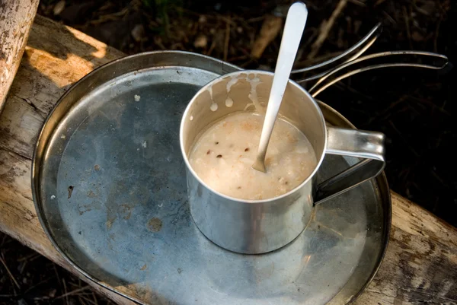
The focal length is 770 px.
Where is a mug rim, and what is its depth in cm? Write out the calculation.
Location: (240, 199)
Edges: (180, 122), (324, 155)
Apparent span = sqrt((324 - 180)**2 + (155 - 122)**2) = 148 px
True span ~ 8.2 cm
Depth = focal length * true span / apparent span = 770 * 8.2 / 148 = 42.7 cm
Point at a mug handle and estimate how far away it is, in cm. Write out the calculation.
Location: (352, 149)
Edges: (314, 204), (372, 131)
Apparent span = sqrt((372 - 314)**2 + (204 - 131)**2) = 93 px
True span ~ 5.3 cm
Depth = focal length * true span / apparent span = 770 * 5.3 / 93 = 43.9 cm
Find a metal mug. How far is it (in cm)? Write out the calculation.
Location: (289, 205)
Edges: (187, 192), (382, 134)
Apparent span = sqrt((382 - 187)**2 + (192 - 134)**2) = 203 px
True span ~ 12.4 cm
Depth = focal length * true span / apparent span = 770 * 12.4 / 203 = 47.0 cm
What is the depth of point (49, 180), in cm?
52.8
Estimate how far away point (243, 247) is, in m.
0.49
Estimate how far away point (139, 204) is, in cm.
52.0
